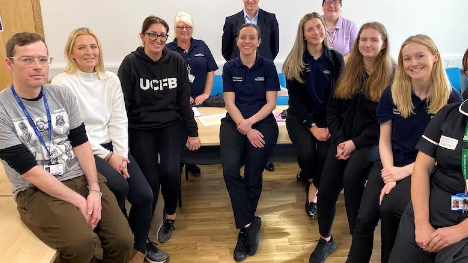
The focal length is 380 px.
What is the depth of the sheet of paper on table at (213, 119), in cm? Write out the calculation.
Opposite edges: (198, 119), (225, 115)
True span ≈ 22.7 cm
Span in pixels = √((225 - 198)² + (119 - 115)²) = 27 px
Depth = focal length × true span / span in pixels = 380 × 22.7 / 27 = 319.5 cm
